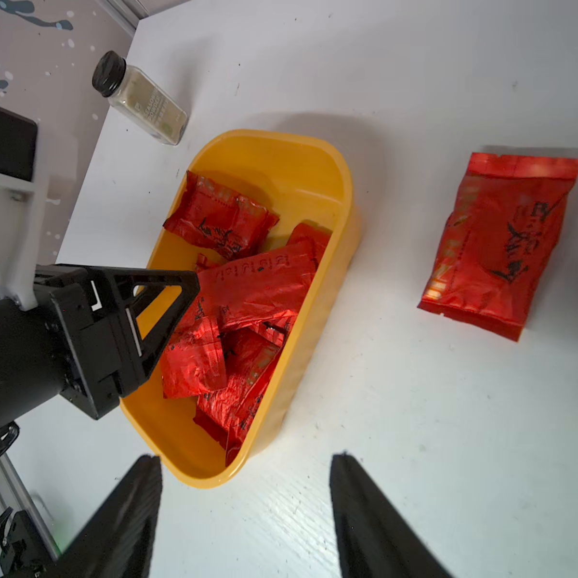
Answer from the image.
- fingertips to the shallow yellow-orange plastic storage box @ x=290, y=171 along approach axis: 8.7 in.
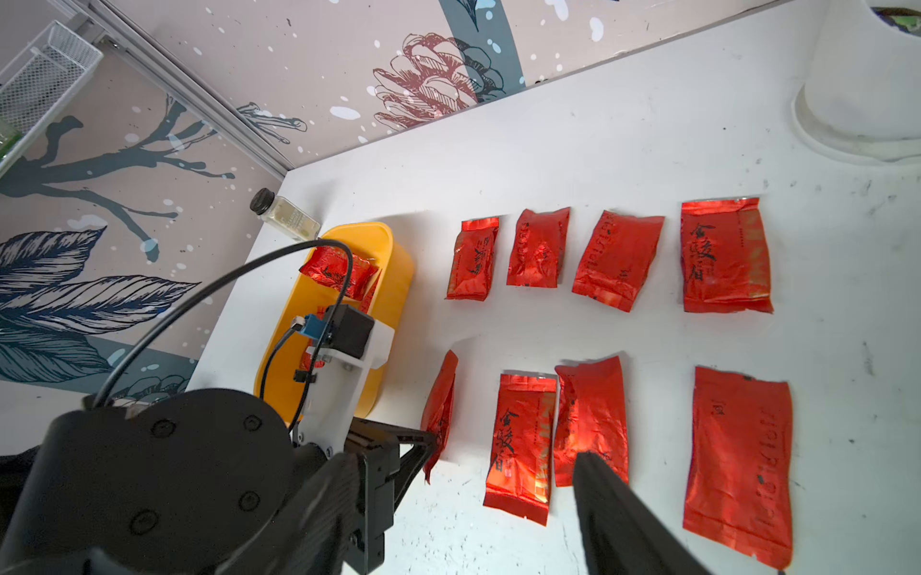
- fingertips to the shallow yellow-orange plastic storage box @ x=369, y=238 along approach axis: 14.5 in.
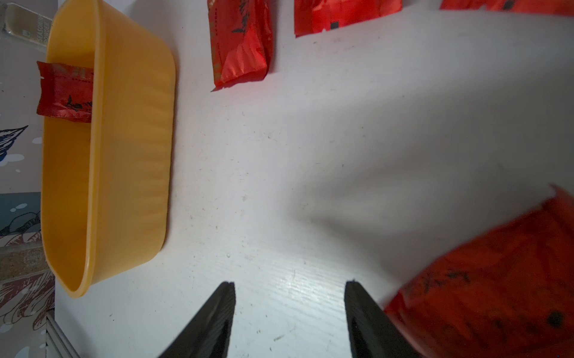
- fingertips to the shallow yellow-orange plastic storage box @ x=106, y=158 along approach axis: 3.0 in.
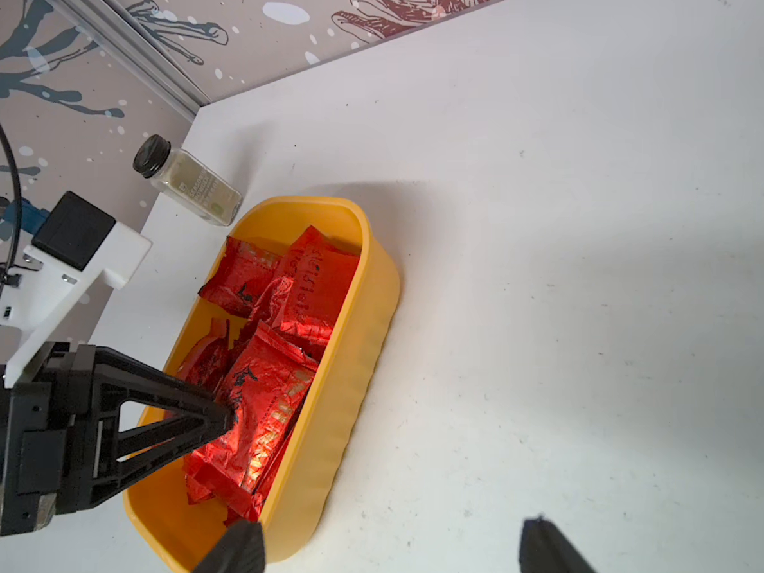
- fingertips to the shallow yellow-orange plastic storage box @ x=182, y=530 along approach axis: 5.3 in.
